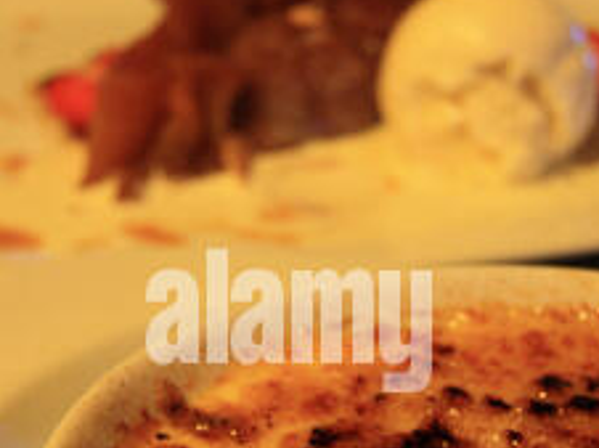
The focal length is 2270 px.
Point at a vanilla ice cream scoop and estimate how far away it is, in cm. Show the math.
Pixel: (489, 78)
Opposite edges: (382, 59), (597, 99)
Size in pixels = √((597 − 382)² + (99 − 59)²) = 219 px
True size ≈ 4.8 cm
Depth = focal length × true size / size in pixels = 2270 × 4.8 / 219 = 49.8 cm
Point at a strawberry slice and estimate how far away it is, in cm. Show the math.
Pixel: (78, 94)
Opposite edges: (62, 120), (104, 51)
Size in pixels = √((104 − 62)² + (120 − 51)²) = 81 px
True size ≈ 1.9 cm
Depth = focal length × true size / size in pixels = 2270 × 1.9 / 81 = 53.2 cm
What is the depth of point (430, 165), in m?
0.502
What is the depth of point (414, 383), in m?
0.358
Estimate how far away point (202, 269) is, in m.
0.413
